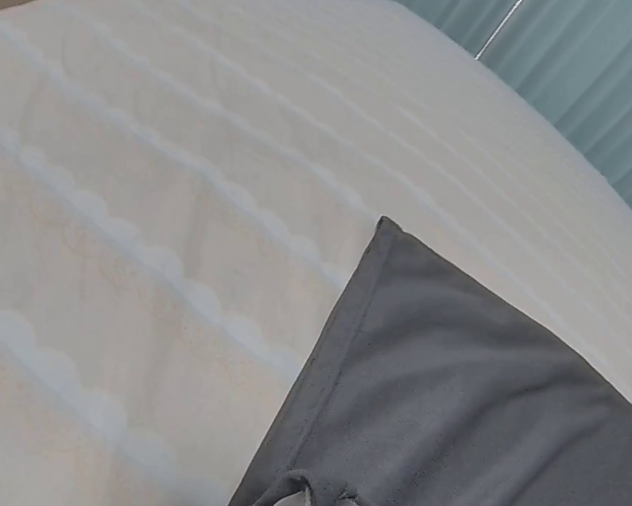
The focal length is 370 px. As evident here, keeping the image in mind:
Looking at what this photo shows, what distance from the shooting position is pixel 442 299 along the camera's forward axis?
26.8cm

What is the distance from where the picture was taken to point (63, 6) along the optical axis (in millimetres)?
318

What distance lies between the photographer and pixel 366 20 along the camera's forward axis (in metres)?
0.766

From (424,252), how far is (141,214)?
205 millimetres

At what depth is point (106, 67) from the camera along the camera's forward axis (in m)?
0.280

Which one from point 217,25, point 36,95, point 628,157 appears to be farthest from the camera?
point 628,157

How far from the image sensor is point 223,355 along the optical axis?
18.0 centimetres

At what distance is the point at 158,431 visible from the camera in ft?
0.473

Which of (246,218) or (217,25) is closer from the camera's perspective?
(246,218)

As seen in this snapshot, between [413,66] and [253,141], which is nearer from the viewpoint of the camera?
[253,141]

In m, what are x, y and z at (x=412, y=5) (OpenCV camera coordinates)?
(0.396, -1.056, 1.441)

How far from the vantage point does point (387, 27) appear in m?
0.809

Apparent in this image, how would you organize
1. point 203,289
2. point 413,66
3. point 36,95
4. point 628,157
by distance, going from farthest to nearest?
point 628,157, point 413,66, point 36,95, point 203,289

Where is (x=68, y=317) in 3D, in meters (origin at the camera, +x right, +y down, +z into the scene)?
(-0.116, 0.027, 0.155)

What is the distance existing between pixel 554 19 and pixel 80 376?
5.734 feet

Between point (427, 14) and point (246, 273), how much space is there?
5.442 ft

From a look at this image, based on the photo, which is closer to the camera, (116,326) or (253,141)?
(116,326)

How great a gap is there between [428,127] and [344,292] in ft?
1.127

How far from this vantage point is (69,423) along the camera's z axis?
129 mm

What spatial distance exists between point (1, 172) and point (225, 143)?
0.508 ft

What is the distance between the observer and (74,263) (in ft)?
0.563

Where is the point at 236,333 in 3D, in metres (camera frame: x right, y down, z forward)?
(-0.042, 0.041, 0.190)

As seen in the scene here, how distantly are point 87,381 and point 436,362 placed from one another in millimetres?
199
